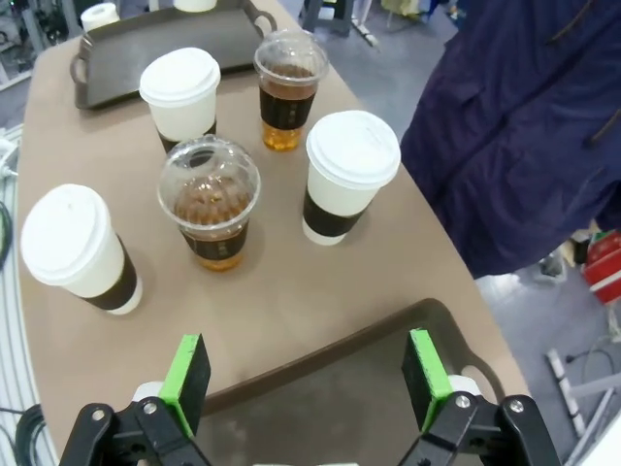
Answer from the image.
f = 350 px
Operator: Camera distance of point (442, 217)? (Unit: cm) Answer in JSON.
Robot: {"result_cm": 58.3}
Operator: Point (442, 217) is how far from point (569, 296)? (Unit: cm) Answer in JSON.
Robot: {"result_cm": 164.6}
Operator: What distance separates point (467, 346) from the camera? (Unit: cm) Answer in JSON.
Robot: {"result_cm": 39.2}
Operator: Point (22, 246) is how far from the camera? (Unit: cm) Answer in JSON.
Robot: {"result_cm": 22.4}
